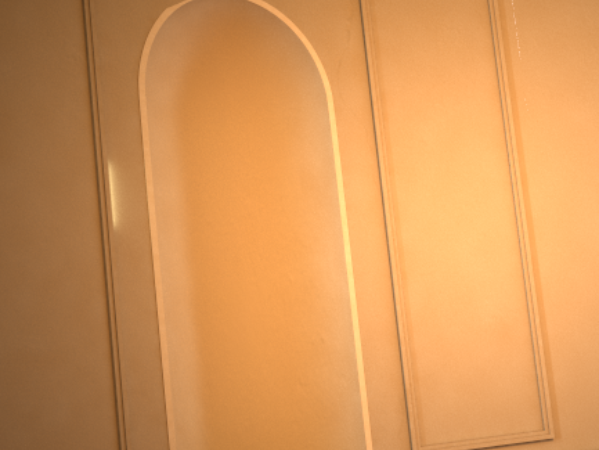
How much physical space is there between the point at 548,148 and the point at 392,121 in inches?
31.4

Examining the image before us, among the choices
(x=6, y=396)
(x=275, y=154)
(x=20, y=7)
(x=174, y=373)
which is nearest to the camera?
(x=6, y=396)

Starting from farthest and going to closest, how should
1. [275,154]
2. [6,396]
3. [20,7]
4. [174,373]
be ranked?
[275,154]
[174,373]
[20,7]
[6,396]

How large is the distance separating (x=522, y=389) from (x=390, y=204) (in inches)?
42.7

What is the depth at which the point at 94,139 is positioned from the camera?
516 cm

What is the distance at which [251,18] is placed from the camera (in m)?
5.86

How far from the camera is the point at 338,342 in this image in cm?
573

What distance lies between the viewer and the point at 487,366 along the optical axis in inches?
227

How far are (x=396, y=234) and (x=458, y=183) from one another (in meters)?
0.42

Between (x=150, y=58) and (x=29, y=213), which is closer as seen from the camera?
(x=29, y=213)

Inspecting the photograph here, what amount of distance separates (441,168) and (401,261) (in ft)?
1.66

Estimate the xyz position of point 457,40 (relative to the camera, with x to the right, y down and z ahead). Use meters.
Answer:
(0.78, -0.91, 6.03)

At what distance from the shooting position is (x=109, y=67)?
5293 millimetres

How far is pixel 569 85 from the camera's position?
6.03 meters

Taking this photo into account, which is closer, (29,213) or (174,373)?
(29,213)

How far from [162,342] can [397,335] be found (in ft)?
3.73

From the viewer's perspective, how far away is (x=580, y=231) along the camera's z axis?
5.91m

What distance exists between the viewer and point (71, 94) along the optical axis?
5147 mm

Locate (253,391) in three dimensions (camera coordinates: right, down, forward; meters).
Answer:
(-0.21, 0.78, 5.84)

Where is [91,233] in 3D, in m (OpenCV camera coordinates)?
(-0.82, 0.03, 5.08)

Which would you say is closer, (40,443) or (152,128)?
(40,443)

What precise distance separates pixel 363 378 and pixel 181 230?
1.10m

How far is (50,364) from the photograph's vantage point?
191 inches
